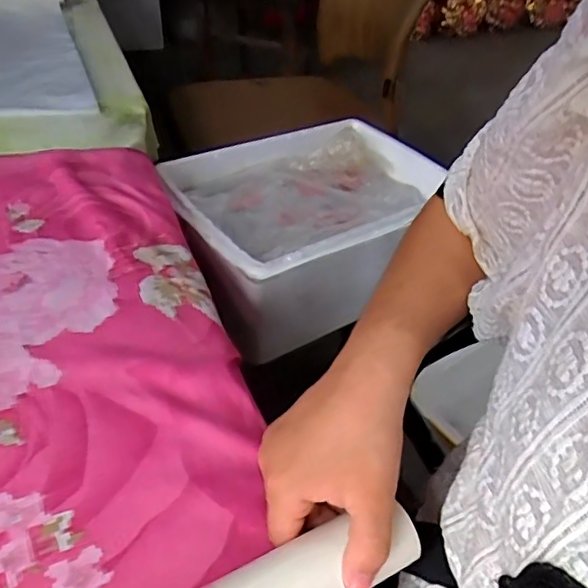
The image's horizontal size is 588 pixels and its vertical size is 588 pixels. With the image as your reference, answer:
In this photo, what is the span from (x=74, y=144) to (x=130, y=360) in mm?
391

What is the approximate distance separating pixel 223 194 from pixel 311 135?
175 mm

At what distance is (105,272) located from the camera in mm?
500

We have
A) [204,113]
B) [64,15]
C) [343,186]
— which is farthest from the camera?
[204,113]

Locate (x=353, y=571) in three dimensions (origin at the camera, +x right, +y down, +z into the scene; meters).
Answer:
(0.029, 0.137, 0.276)

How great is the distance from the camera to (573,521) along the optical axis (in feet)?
0.679

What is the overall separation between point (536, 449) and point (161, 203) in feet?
1.552

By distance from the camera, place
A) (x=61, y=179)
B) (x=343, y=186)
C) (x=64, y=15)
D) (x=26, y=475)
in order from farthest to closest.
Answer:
(x=64, y=15), (x=343, y=186), (x=61, y=179), (x=26, y=475)

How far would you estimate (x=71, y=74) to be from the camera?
2.622ft

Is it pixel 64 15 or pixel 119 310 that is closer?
pixel 119 310

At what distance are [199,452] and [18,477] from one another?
0.366ft

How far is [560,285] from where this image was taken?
0.243 meters

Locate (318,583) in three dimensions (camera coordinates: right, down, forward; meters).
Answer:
(0.012, 0.145, 0.279)

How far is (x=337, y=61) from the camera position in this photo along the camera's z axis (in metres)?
1.260

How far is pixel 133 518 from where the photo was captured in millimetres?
333

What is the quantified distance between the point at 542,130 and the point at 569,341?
0.093 m

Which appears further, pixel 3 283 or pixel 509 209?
pixel 3 283

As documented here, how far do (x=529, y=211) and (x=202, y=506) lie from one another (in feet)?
0.841

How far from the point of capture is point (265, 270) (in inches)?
23.31

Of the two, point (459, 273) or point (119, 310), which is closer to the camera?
point (459, 273)

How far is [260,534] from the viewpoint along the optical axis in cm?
33.1

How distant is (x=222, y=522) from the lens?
1.097ft

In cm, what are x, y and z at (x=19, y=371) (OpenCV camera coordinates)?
(-20.1, 5.7, 40.9)
